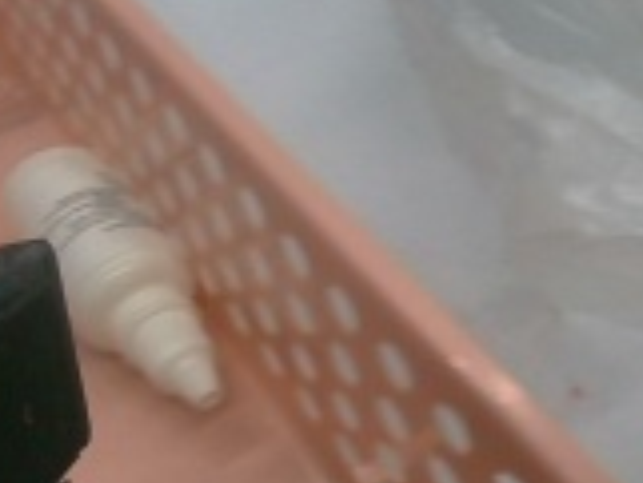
(1) Seen from the camera, which is farther off, the point at [341, 181] or the point at [385, 257]?
Solution: point at [341, 181]
(2) Locate a pink perforated basket and estimate the distance from the camera (centimeters).
Solution: [461, 445], 13.2 cm
(3) Estimate the camera's range to the point at [241, 325]. (in centimeters)
Solution: 20.9
(4) Where in the image do you see a small white dropper bottle, and how far from the camera (in centimeters)?
Solution: [109, 273], 21.1 cm
